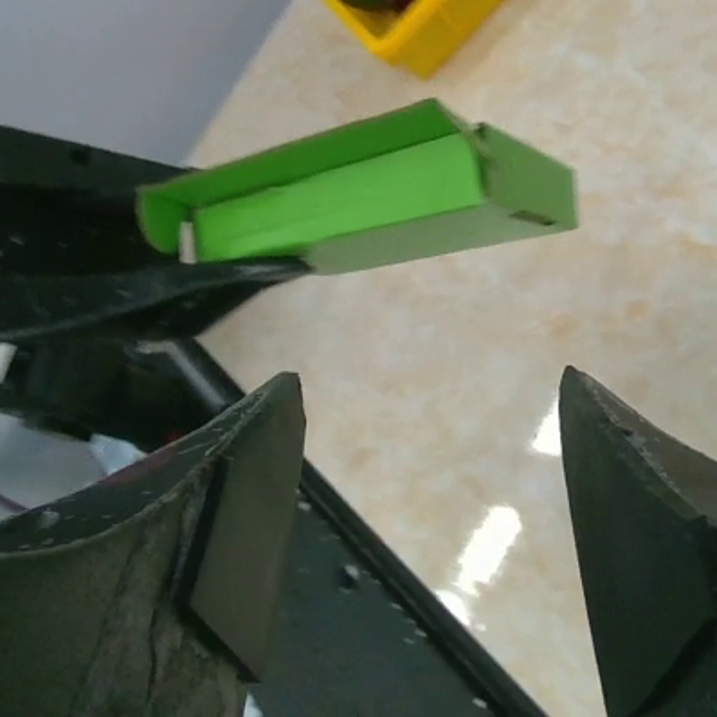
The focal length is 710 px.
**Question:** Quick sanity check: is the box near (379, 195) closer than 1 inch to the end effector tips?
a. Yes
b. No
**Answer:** b.

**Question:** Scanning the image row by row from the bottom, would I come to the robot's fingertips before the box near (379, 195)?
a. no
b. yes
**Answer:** b.

